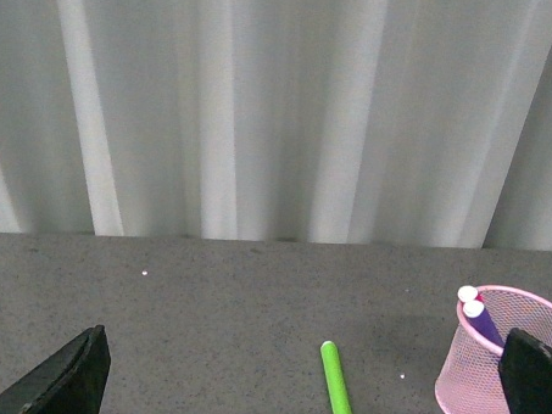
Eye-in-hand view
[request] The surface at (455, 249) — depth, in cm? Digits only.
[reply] 67.2
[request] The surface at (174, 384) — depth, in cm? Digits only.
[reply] 42.3
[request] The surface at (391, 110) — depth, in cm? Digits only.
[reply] 57.8
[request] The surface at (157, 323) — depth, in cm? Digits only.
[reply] 49.2
